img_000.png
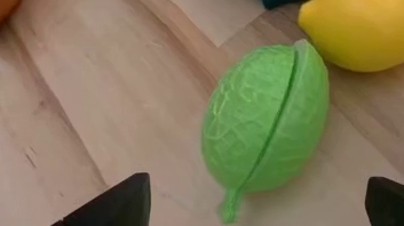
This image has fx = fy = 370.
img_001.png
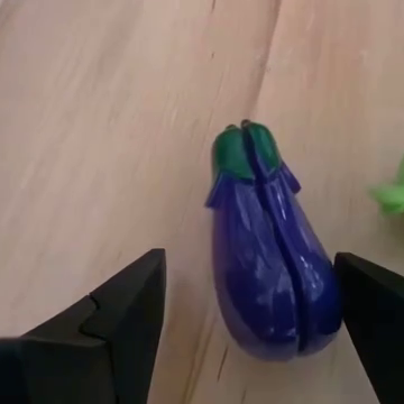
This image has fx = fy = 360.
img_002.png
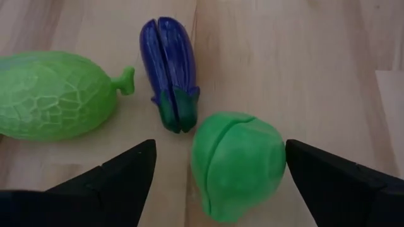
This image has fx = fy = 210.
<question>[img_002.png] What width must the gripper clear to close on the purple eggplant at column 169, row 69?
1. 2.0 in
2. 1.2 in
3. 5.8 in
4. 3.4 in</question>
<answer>2.</answer>
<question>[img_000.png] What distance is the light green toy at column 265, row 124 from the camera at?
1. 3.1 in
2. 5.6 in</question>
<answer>2.</answer>
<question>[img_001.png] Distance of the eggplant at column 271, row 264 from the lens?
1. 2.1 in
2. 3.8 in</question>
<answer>2.</answer>
